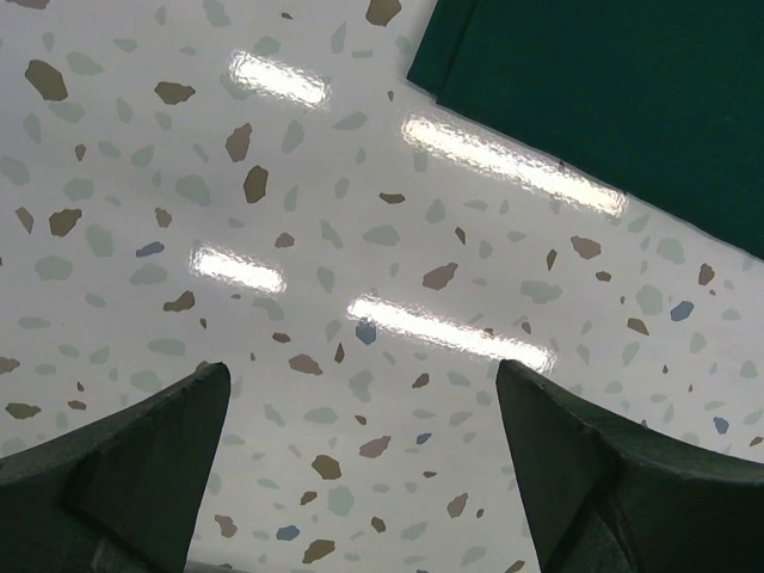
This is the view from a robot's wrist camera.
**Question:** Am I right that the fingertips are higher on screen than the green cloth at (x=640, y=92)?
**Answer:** no

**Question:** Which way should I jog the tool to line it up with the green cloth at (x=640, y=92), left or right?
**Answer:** right

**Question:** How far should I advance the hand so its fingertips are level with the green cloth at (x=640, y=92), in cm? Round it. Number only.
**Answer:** 17

